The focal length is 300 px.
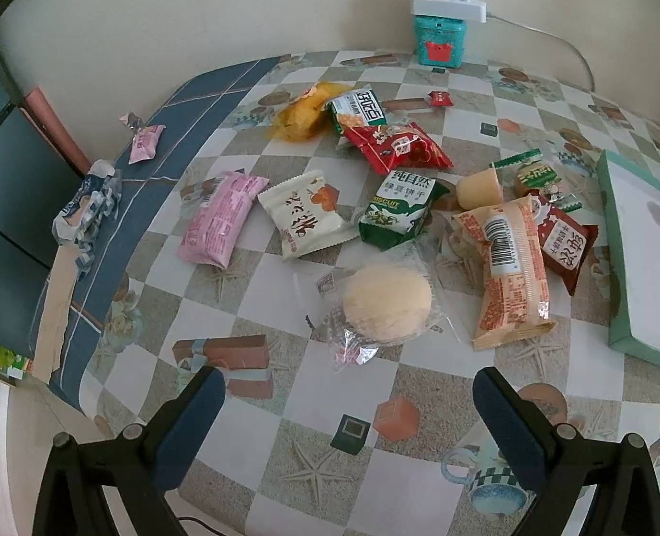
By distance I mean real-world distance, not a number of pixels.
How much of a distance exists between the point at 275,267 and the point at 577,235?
0.28 metres

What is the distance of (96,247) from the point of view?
1.159 ft

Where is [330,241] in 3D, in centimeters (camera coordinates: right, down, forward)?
(0.1, -2.3, 26.1)

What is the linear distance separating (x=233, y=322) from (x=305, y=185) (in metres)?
0.15

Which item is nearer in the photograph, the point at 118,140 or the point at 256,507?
the point at 256,507

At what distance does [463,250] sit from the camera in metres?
0.24

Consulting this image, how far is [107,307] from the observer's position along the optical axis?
0.29 m

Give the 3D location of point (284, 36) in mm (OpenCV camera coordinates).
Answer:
(-109, -517, 498)

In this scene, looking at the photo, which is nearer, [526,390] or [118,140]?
[526,390]

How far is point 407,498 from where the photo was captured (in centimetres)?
15.8

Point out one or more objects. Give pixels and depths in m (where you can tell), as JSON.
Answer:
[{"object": "red pack", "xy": [396, 148], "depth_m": 0.265}, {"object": "small pink candy", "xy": [145, 143], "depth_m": 0.414}, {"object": "pink pack", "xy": [219, 224], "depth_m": 0.268}, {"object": "white pack", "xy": [308, 215], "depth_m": 0.268}, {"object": "white power strip", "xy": [449, 9]}, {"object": "green biscuit pack", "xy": [399, 215], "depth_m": 0.238}]

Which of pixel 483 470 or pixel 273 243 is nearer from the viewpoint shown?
pixel 483 470

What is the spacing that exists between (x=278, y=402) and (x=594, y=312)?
296 millimetres

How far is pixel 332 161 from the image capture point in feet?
1.08

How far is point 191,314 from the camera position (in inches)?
10.43

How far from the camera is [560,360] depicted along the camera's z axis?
181 mm

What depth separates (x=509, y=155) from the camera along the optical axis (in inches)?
11.34

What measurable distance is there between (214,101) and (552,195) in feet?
1.93
